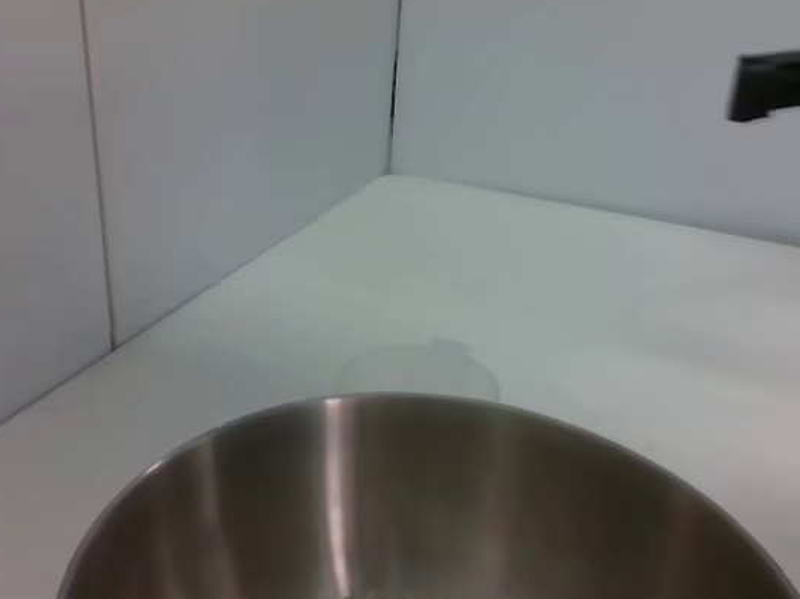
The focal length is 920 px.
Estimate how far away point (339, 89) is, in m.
0.746
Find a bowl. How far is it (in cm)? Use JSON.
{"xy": [306, 506], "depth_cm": 37.2}
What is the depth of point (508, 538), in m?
0.370
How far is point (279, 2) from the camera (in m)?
0.633
